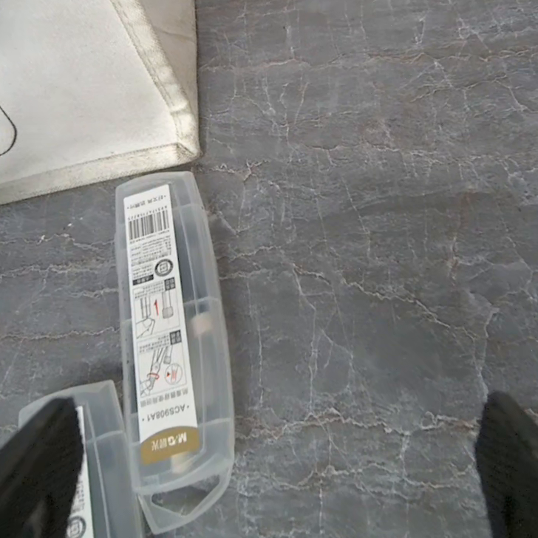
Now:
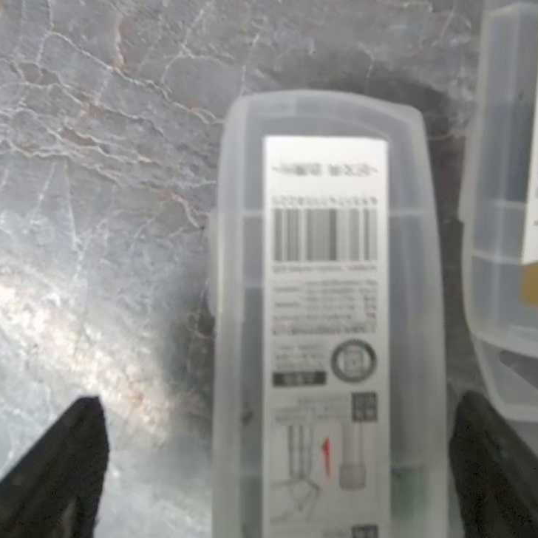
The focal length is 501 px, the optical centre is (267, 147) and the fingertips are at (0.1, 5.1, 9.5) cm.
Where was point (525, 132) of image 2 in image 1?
[132, 378]
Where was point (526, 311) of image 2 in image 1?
[147, 467]
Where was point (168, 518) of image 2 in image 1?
out of view
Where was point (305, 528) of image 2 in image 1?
out of view
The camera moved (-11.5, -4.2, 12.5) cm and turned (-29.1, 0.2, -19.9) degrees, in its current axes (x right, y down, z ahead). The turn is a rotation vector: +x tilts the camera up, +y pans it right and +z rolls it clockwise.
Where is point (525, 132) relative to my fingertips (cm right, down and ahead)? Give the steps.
In image 1: (132, 378)
Lens distortion: small
Without the rotation = (132, 378) rotated by (29.1, -0.2, 19.9) degrees = (116, 59)
Shift in x = 116 - 525 = -409 px
Pixels from centre = 116 - 267 = -151 px
Depth = (focal length * move right - pixels from centre * move ahead) / shift = (501 * (-11.5) - (-151) * 12.5) / (-409) = (-5761.5 - (-1887.5)) / (-409) = -3874 / (-409) = 9.5 cm
Right of the camera = (x - centre x) * depth / focal length = (525 - 267) * 9.5 / 501 = 4.9 cm
Down from the camera = (y - centre y) * depth / focal length = (132 - 147) * 9.5 / 501 = -0.3 cm
Offset = (right, down, depth) - fingertips = (4.9, -0.3, 9.5) - (0.1, 5.1, 9.5) = (4.8, -5.4, 0.0) cm
Between the fingers? no
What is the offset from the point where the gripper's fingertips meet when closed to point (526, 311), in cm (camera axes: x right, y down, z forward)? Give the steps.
In image 1: (147, 467)
Lens distortion: small
Without the rotation = (147, 467) rotated by (29.1, -0.2, 19.9) degrees = (115, 133)
Shift in x = 115 - 526 = -411 px
Pixels from centre = 115 - 267 = -152 px
Depth = (focal length * move right - pixels from centre * move ahead) / shift = (501 * (-11.5) - (-152) * 12.5) / (-411) = (-5761.5 - (-1900)) / (-411) = -3861.5 / (-411) = 9.4 cm
Right of the camera: about 4.8 cm
Down from the camera: about 2.9 cm
Offset = (right, down, depth) - fingertips = (4.8, 2.9, 9.4) - (0.1, 5.1, 9.5) = (4.7, -2.2, -0.1) cm
Between the fingers? no
